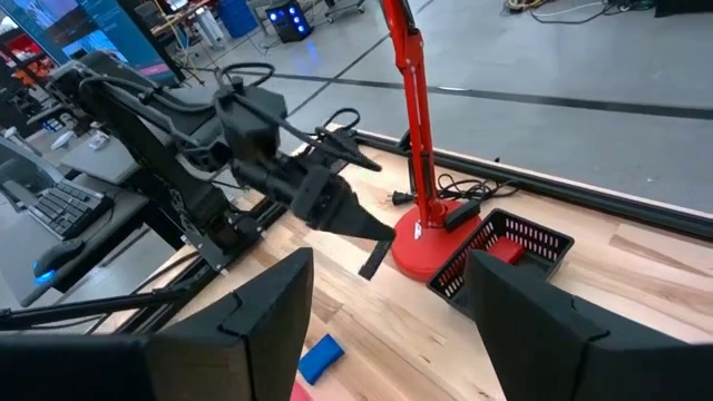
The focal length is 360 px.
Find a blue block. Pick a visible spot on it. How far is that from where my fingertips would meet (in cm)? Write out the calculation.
Where the fingertips would meet: pixel (392, 264), depth ≈ 10.9 cm
Blue block: pixel (325, 352), depth ≈ 49.8 cm
Ahead = object depth - fingertip depth = 49.8 - 10.9 = 38.9 cm
Right of the fingertips ≈ -5.4 cm
Down from the fingertips ≈ 18.9 cm
Distance = √(ahead² + right² + down²) = √(38.9² + (-5.4)² + 18.9²) = 43.6 cm
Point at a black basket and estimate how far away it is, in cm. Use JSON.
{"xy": [546, 243], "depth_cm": 47.0}
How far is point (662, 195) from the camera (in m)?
1.42
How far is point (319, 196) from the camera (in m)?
0.35
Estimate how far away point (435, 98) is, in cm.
261.4
